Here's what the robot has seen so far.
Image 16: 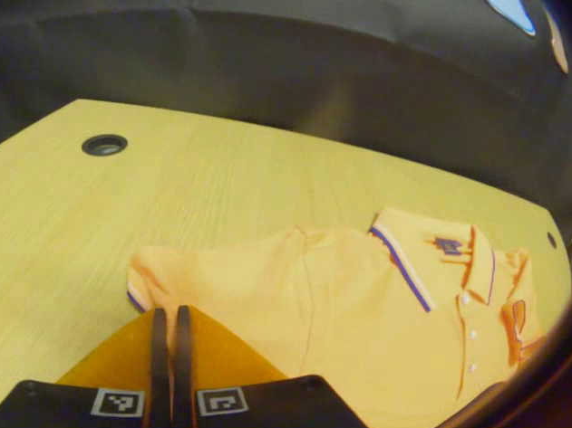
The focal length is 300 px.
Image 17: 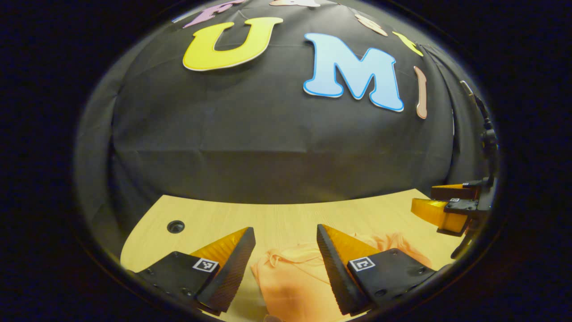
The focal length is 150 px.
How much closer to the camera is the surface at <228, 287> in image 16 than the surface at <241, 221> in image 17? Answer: 165 millimetres
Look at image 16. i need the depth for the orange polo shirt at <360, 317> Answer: 210 millimetres
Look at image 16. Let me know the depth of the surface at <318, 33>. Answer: 351 millimetres
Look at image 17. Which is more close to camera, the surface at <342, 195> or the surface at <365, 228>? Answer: the surface at <365, 228>
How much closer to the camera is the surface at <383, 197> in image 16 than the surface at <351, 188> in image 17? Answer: 97 millimetres
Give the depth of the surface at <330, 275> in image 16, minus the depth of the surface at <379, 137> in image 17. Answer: -161 millimetres
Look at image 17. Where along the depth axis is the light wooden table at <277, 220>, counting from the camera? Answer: 379 millimetres
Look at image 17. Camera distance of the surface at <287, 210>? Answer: 424 millimetres
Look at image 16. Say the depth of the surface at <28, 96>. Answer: 380 millimetres
